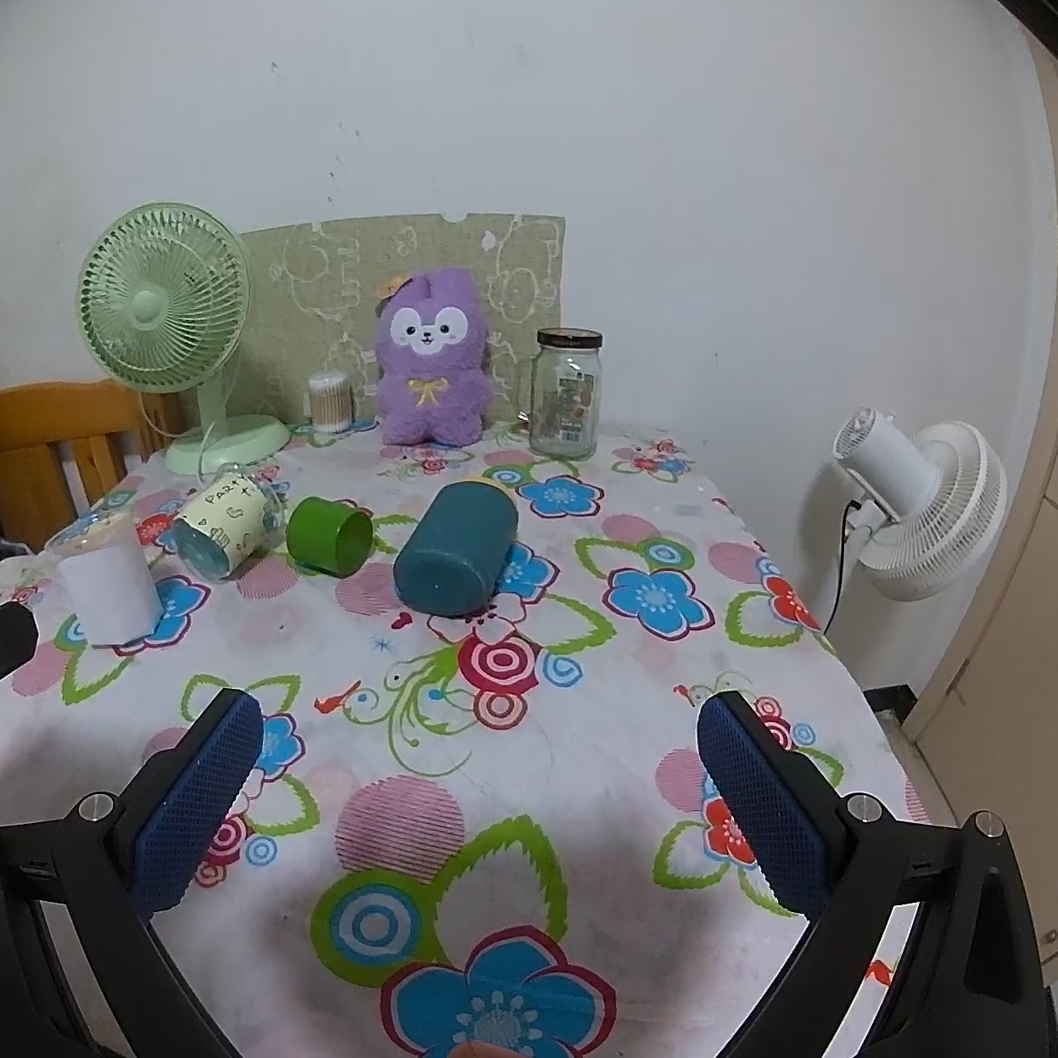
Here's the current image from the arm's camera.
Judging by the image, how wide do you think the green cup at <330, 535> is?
approx. 6.6cm
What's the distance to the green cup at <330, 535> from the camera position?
approx. 35.7cm
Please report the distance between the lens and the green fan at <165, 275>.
approx. 41.0cm
